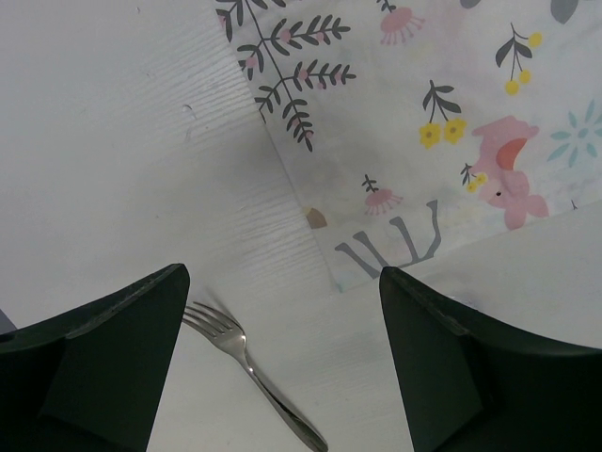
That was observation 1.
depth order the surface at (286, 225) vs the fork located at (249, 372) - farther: The fork located at (249, 372).
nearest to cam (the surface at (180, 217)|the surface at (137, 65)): The surface at (137, 65).
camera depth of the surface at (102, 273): 25.4 centimeters.
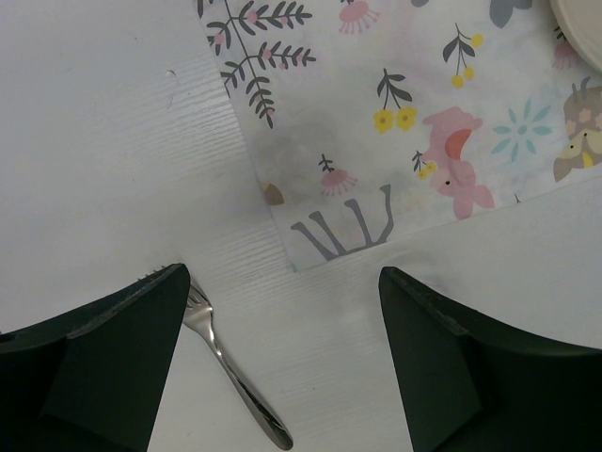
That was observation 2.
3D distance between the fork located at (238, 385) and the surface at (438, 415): 22.4 centimeters.
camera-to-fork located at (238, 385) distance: 28.6 centimeters.
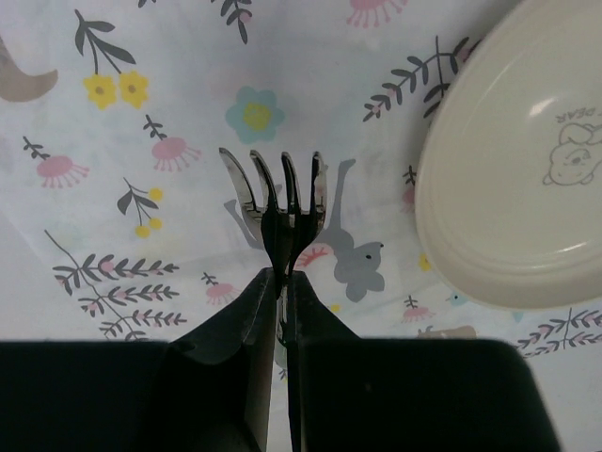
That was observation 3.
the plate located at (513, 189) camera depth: 20.6 centimeters.
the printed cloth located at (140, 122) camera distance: 16.8 centimeters.
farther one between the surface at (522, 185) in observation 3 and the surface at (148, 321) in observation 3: The surface at (148, 321) in observation 3.
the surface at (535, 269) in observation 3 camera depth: 24.3 centimeters.
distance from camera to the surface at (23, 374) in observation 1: 6.1 centimeters.
